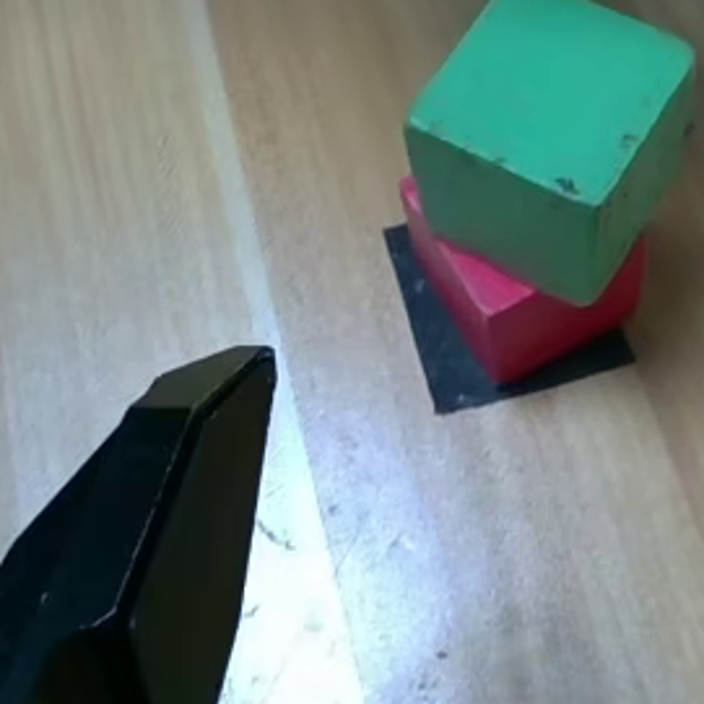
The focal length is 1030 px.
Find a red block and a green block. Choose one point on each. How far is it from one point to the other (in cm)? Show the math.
Red block: pixel (513, 326), depth ≈ 21.9 cm
Green block: pixel (549, 128), depth ≈ 18.0 cm
Offset in the image plane ≈ 3.4 cm
Depth offset = 21.9 − 18.0 = 3.9 cm
Total distance = √(offset in the image plane² + depth offset²) = √(3.4² + 3.9²) = 5.2 cm
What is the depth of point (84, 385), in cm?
25.0
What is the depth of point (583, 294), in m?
0.20
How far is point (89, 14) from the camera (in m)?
0.30
